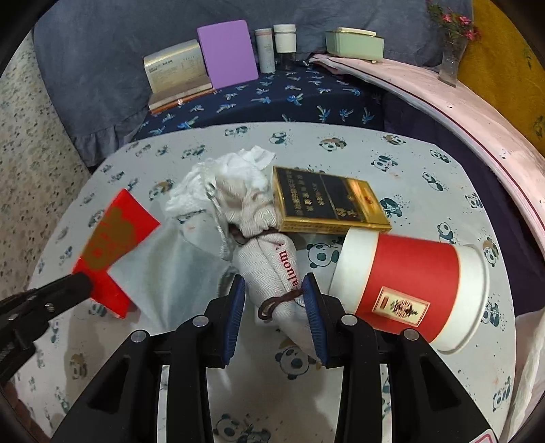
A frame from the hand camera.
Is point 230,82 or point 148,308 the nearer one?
Point 148,308
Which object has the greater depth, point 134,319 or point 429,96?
Point 429,96
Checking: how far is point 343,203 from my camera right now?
Approx. 14.4 cm
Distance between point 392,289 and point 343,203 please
Approx. 7.6 cm
